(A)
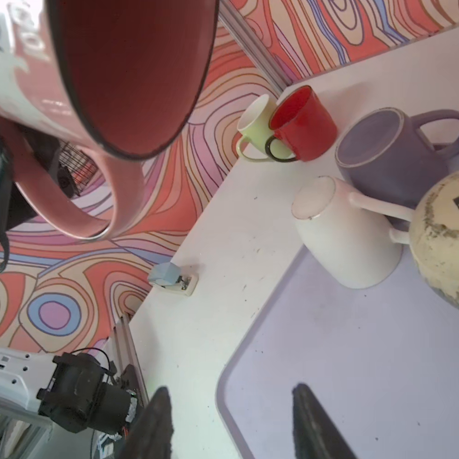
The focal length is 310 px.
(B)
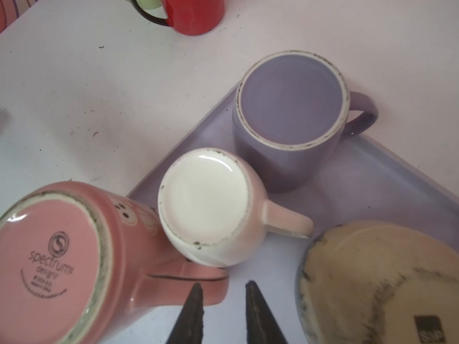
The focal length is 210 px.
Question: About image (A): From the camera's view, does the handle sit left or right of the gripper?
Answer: right

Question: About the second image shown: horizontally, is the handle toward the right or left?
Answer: right

